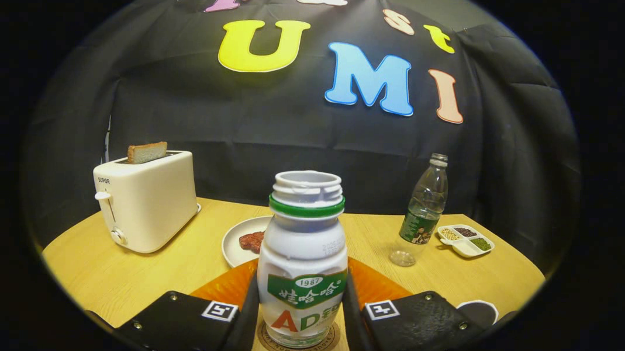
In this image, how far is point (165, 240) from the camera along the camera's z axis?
24.5 centimetres

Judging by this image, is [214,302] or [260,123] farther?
[260,123]

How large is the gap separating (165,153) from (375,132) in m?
0.600

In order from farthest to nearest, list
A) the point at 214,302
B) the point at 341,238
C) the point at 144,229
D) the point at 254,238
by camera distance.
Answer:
1. the point at 254,238
2. the point at 144,229
3. the point at 341,238
4. the point at 214,302

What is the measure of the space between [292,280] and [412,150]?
26.95 inches

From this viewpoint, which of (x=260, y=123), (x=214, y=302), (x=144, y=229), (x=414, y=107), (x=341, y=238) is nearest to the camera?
(x=214, y=302)

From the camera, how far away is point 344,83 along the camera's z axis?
55.3 centimetres

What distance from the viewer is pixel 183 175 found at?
31.7 cm

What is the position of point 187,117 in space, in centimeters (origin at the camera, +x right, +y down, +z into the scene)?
(-39.3, -21.9, 48.8)

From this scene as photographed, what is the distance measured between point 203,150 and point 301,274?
0.566m

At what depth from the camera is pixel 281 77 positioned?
51.8 cm

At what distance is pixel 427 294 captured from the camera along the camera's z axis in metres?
0.064

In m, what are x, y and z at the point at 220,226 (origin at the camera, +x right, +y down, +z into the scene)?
(-0.194, 0.122, 0.358)

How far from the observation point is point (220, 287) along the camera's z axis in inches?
3.29

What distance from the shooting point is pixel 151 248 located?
20.8 cm

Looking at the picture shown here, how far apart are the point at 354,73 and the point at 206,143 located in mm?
544

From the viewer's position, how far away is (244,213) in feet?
1.438

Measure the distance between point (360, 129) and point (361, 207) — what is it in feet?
0.982

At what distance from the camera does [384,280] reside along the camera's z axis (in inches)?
3.77

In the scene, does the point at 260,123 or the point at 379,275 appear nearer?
the point at 379,275

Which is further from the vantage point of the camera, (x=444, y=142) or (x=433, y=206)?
(x=444, y=142)

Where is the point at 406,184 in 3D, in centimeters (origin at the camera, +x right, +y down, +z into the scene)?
(34.8, 3.7, 65.3)

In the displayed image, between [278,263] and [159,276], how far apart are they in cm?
24.4
